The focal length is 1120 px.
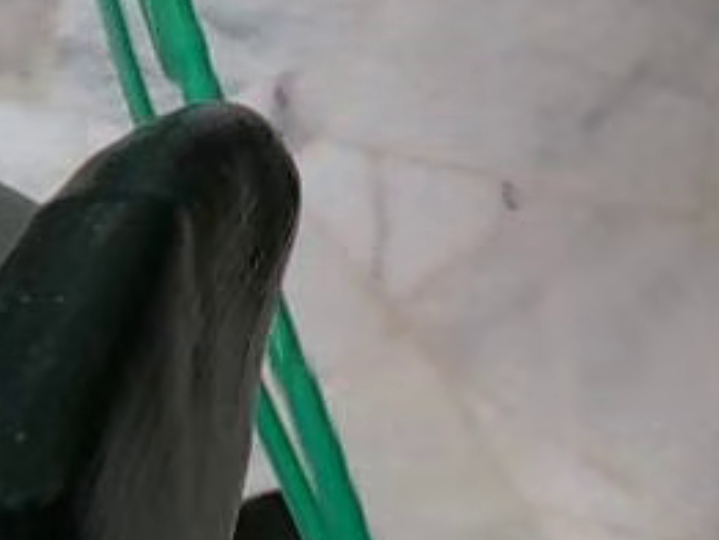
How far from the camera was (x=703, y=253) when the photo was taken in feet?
2.952

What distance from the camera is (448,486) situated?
835 mm

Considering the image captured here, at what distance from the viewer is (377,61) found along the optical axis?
1.003m

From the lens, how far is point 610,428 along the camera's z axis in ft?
2.773

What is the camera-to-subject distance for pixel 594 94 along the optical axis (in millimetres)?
977

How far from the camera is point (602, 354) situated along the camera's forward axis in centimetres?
87.1

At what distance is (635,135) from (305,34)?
0.314 metres

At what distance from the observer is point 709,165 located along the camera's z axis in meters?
0.937

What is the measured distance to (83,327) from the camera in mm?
66

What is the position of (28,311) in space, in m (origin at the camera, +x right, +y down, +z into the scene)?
(-0.019, 0.002, 0.069)

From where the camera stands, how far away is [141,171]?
8.0 centimetres

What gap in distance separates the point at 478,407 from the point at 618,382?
0.367 ft

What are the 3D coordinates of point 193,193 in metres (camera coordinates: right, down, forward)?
(-0.011, -0.005, 0.079)

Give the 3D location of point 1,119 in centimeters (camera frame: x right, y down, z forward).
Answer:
(-28.9, -12.5, 95.4)
